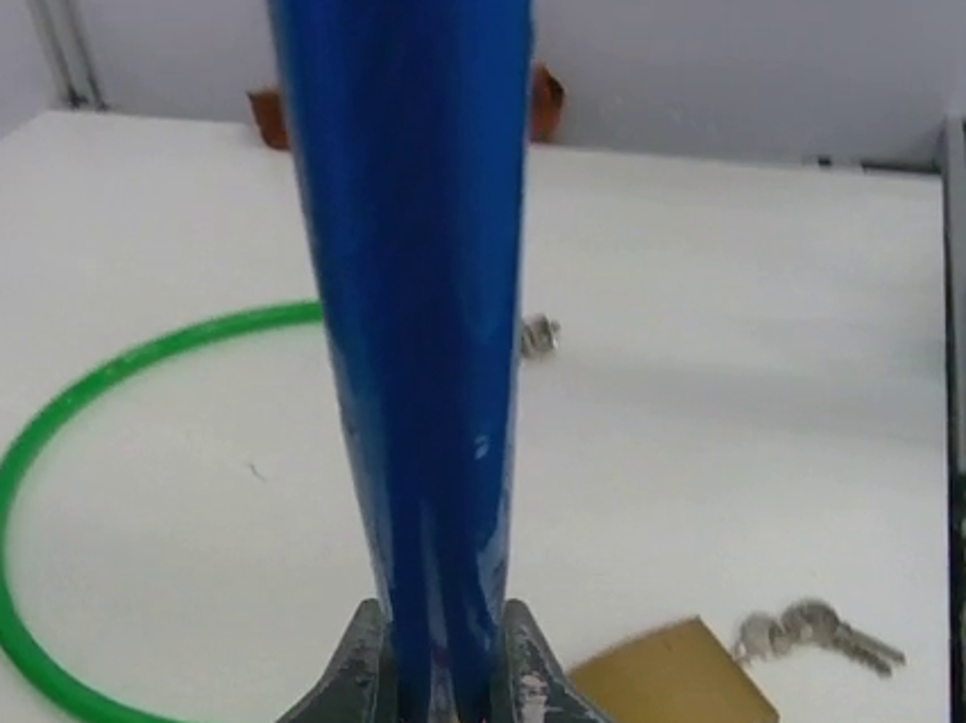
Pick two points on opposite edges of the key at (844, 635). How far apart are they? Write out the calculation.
True size ≈ 4.5 cm
Endpoints: (784, 611), (902, 658)
Size in the image = √((902 - 784)² + (658 - 611)²) = 127 px
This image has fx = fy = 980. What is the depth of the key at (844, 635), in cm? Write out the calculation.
Distance from the camera = focal length × true size / size in the image = 980 × 4.5 / 127 = 34.7 cm
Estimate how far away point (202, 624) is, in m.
0.40
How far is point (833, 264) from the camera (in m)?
0.56
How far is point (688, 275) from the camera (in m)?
0.57
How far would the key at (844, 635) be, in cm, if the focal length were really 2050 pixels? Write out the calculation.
Distance from the camera = focal length × true size / size in the image = 2050 × 4.5 / 127 = 72.6 cm
